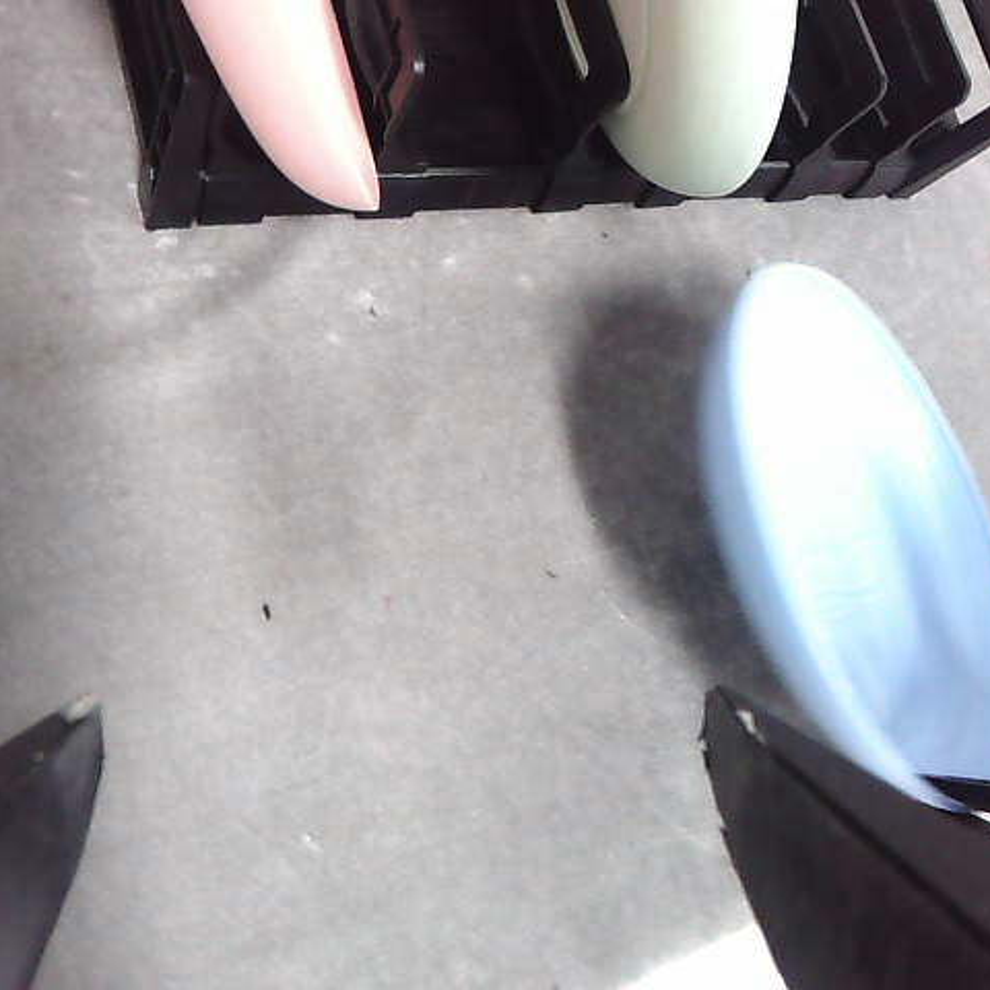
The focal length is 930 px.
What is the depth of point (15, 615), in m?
0.282
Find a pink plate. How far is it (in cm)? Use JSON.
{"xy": [289, 93], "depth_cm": 23.8}
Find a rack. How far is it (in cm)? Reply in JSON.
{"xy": [452, 174], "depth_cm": 36.3}
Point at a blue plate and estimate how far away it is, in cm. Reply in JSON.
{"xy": [854, 537], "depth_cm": 39.3}
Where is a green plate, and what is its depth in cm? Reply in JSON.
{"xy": [700, 93], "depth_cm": 29.3}
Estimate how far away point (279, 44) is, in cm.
22.8
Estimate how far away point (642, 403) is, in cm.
39.4
